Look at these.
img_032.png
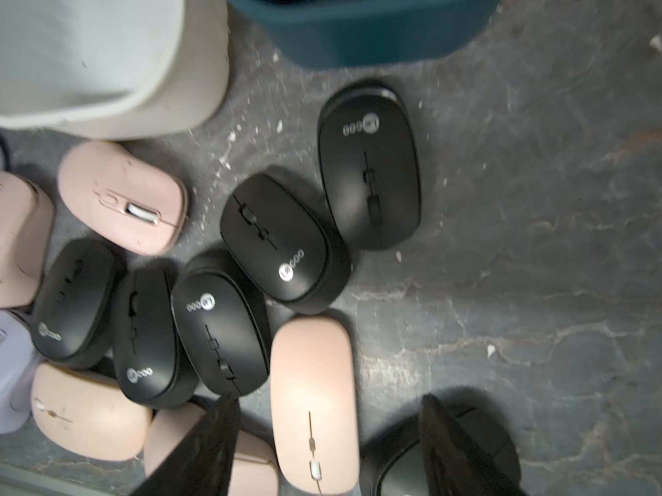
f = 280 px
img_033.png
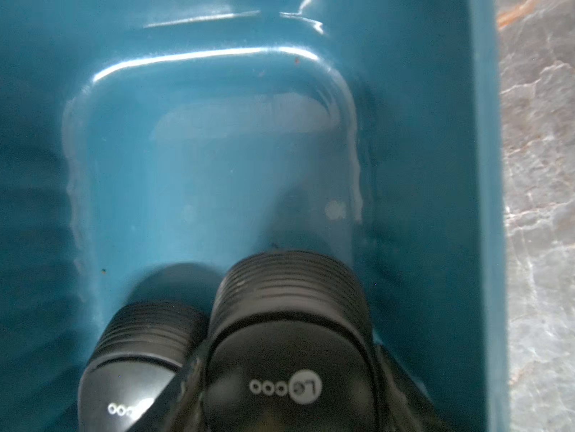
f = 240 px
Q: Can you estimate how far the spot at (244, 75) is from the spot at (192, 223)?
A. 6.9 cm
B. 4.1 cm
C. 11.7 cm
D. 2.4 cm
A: A
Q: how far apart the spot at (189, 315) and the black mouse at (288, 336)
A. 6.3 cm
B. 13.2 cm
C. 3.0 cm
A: A
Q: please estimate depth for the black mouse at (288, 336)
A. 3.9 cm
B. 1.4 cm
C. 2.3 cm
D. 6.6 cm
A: D
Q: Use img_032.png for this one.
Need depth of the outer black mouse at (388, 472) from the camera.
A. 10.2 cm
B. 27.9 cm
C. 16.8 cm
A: C
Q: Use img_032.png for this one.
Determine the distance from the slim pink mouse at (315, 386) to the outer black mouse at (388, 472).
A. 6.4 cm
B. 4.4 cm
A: A
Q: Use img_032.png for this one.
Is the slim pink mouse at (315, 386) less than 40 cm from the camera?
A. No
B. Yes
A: B
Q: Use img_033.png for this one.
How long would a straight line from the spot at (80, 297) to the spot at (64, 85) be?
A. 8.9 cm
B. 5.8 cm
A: A
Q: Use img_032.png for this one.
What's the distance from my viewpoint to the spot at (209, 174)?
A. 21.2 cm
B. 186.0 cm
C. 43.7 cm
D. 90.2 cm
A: A
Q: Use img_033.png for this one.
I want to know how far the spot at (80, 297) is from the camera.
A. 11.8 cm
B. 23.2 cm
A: A
